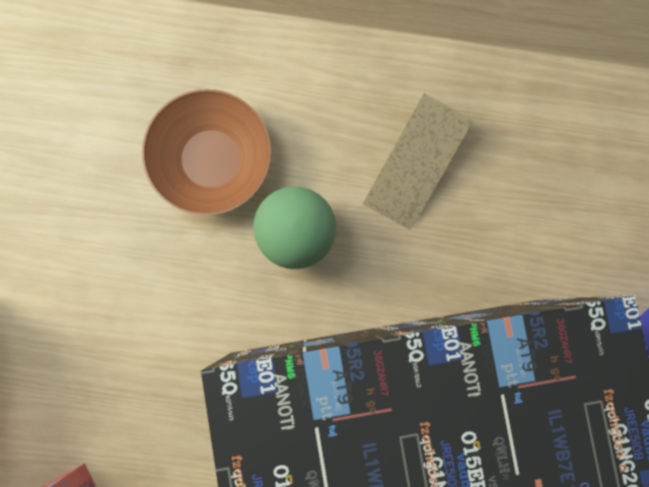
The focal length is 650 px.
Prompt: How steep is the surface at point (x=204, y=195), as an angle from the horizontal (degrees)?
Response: 40 deg

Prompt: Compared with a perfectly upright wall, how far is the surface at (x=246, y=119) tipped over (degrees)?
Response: 42 deg

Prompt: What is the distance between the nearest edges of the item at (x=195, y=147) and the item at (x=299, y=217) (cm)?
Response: 0.9 centimetres

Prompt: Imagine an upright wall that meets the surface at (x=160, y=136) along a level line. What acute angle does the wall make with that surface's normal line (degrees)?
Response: 46 deg

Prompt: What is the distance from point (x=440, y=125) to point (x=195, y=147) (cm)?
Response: 17.8 centimetres

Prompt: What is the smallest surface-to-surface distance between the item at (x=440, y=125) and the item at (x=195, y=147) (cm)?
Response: 7.5 centimetres

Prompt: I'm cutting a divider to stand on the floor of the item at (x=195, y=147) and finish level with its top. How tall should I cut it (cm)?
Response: 2.2 centimetres

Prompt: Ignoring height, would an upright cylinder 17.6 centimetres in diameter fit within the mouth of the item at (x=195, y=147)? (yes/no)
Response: No

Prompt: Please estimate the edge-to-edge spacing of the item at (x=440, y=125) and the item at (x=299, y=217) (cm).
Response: 3.2 centimetres

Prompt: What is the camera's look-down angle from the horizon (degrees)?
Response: 84 deg

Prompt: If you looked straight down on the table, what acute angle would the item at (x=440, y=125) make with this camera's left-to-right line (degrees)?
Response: 61 deg

